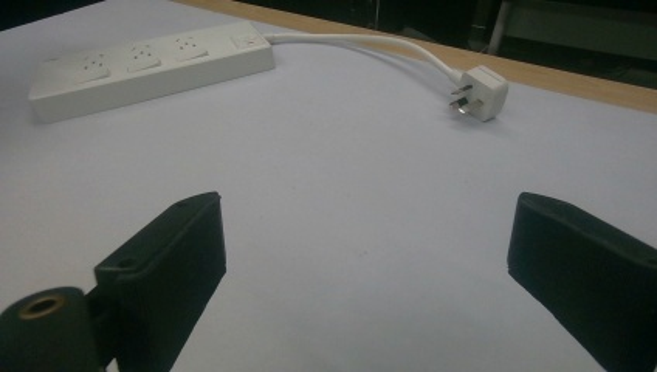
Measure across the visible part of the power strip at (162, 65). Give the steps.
True span ~ 21.4 cm
Opposite edges: (30, 95), (267, 42)
Span in the image = sqrt((267 - 30)**2 + (95 - 42)**2) = 243 px
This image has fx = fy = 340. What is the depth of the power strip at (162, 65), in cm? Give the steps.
Depth = focal length * true span / span in the image = 340 * 21.4 / 243 = 29.9 cm
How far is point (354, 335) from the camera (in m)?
0.159
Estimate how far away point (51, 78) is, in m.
0.306
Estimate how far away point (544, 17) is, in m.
1.402
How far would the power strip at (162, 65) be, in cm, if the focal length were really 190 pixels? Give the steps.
Depth = focal length * true span / span in the image = 190 * 21.4 / 243 = 16.7 cm
